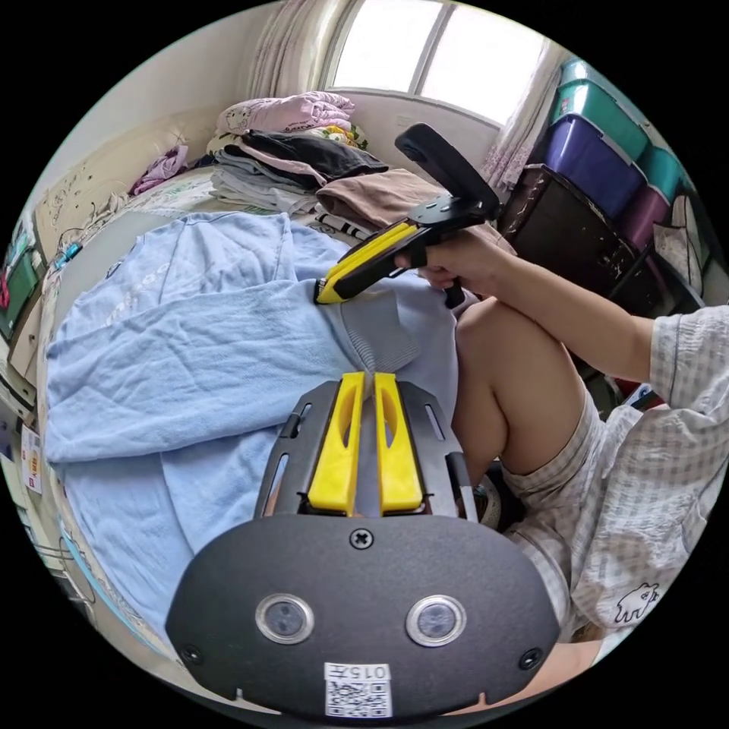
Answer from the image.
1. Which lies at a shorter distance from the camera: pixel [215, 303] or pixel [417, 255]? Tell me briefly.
Comparing pixel [215, 303] and pixel [417, 255], the smaller distance from the camera belongs to pixel [417, 255].
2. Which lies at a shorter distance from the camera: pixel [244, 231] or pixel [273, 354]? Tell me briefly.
Comparing pixel [244, 231] and pixel [273, 354], the smaller distance from the camera belongs to pixel [273, 354].
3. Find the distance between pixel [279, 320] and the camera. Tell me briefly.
Pixel [279, 320] lies at roughly 7.9in from the camera.
